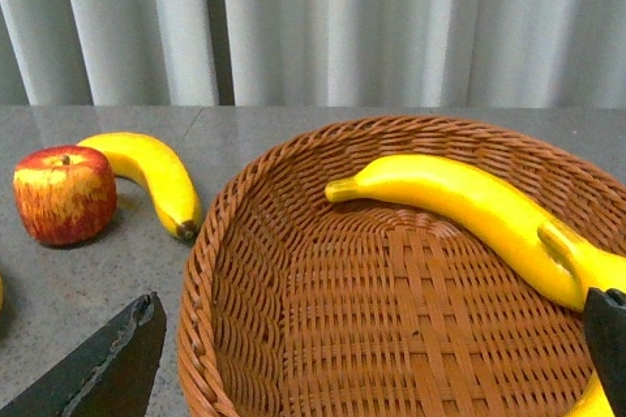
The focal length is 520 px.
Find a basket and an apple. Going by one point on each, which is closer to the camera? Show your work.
Basket: at (365, 351), depth ≈ 27.7 cm
Apple: at (64, 184), depth ≈ 35.6 cm
Depths: 27.7 < 35.6
Answer: basket
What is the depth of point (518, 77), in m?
0.63
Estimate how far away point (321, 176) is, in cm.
38.9
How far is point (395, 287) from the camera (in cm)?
32.1
